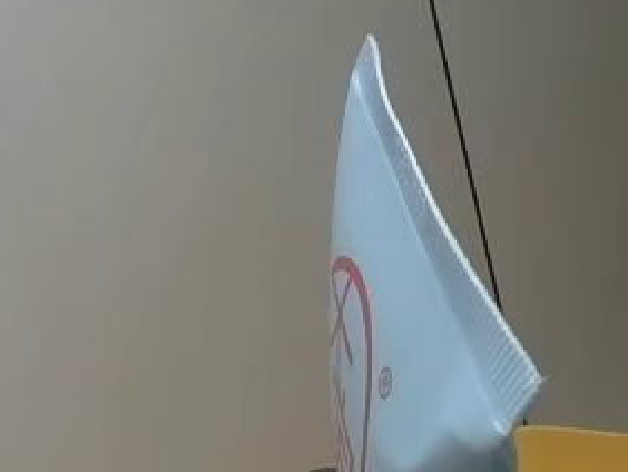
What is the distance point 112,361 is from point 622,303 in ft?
1.553

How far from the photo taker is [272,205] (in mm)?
484

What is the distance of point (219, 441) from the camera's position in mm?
457

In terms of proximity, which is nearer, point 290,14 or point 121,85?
point 121,85

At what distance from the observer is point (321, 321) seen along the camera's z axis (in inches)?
19.90

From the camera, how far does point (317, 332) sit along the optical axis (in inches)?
19.80

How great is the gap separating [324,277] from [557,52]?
0.937 feet

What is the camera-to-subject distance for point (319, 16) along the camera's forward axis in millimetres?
509

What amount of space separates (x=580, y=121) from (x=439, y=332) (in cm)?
61.8

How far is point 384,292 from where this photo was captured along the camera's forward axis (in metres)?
0.114

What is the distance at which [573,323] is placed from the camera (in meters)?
0.679

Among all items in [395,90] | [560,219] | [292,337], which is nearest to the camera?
[292,337]

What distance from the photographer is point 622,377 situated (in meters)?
0.730

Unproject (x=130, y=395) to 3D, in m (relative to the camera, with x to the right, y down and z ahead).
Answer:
(-0.088, 0.077, 0.424)

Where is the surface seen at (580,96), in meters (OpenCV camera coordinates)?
(0.207, -0.108, 0.683)

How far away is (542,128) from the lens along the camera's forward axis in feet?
2.132

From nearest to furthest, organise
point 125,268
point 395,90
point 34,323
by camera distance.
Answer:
point 34,323
point 125,268
point 395,90

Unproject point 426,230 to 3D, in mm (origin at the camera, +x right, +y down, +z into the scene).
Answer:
(14, -1, 110)

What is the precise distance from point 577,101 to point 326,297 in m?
0.298

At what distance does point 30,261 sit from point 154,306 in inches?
2.58

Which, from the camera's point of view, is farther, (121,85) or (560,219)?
(560,219)

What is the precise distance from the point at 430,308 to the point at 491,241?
51.4cm

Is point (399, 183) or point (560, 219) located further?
point (560, 219)
